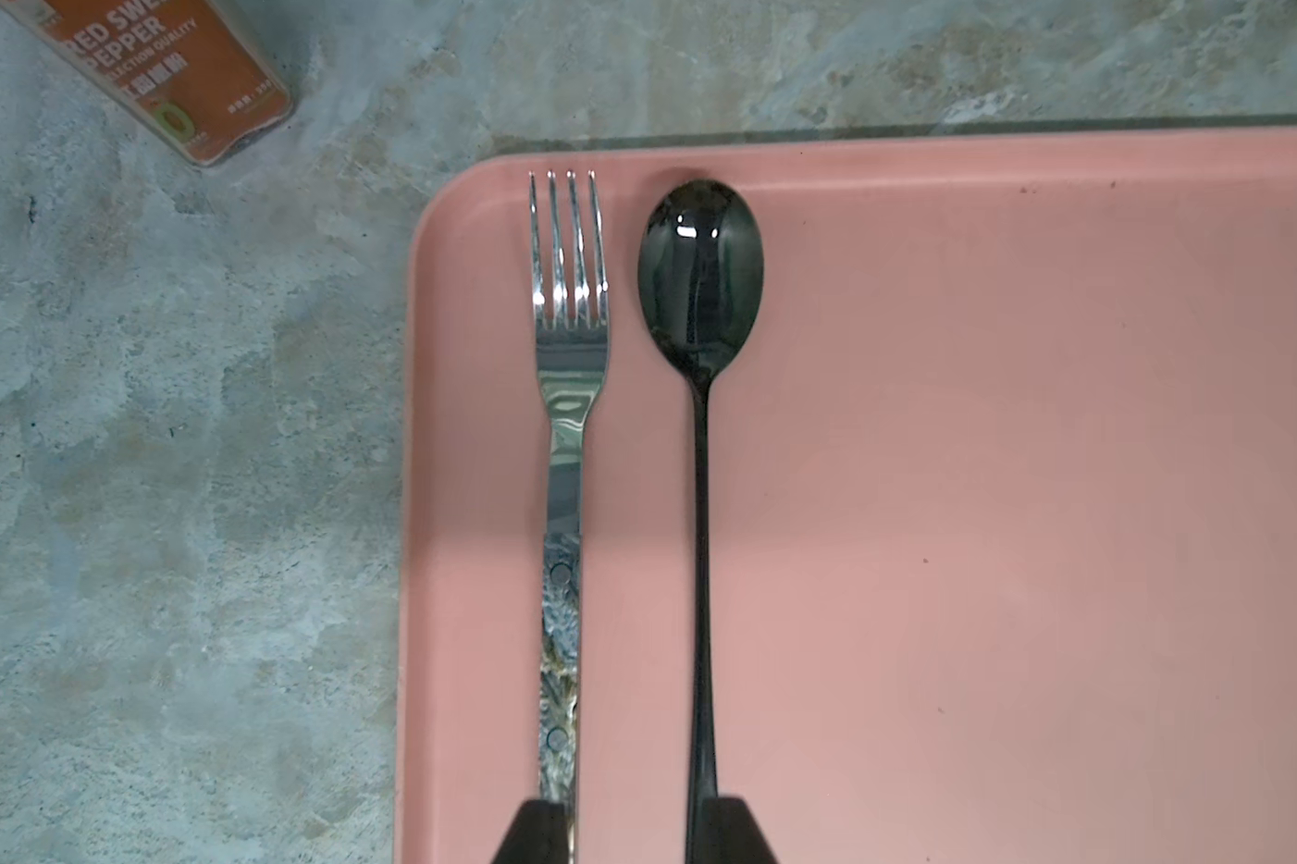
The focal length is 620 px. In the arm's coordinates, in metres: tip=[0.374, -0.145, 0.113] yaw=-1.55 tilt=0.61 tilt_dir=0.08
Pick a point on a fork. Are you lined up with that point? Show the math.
Fork: pixel (566, 508)
Spot straight below the gripper: (647, 690)
Error right in the picture ≈ -0.026 m
Error up in the picture ≈ 0.054 m
Picture right, in the arm's axes = (cos(yaw), sin(yaw)) = (cos(-1.55), sin(-1.55)) = (0.021, -1.000)
Picture up, in the arm's axes = (-sin(yaw), cos(yaw)) = (1.000, 0.021)
Move = error right × picture right + error up × picture up = -0.026 × (0.021, -1.000) + 0.054 × (1.000, 0.021) = (0.053, 0.027) m
Goal = tip + move = (0.374, -0.145) + (0.053, 0.027) = (0.427, -0.118) m
Length of the move = √(0.053² + 0.027²) = 0.059 m
Lined up (within 0.02 m)? 0.059 ≥ 0.02, so no
